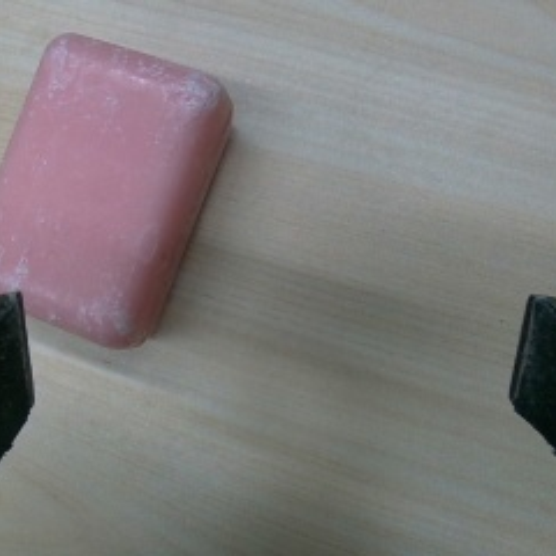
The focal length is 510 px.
Query: I'd like to know the width of the soap. Round it. Tell me briefly.
Result: The soap: about 5 centimeters.
